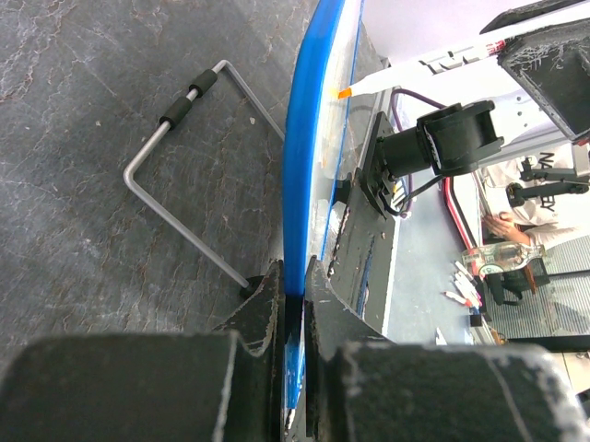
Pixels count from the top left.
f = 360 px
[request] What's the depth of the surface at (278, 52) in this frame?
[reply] Around 36.9 cm
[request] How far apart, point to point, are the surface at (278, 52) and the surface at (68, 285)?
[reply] Around 30.0 cm
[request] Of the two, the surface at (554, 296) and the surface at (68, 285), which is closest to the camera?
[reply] The surface at (68, 285)
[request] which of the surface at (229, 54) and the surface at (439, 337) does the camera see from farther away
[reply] The surface at (439, 337)
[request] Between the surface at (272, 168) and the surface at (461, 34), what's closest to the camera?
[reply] The surface at (272, 168)
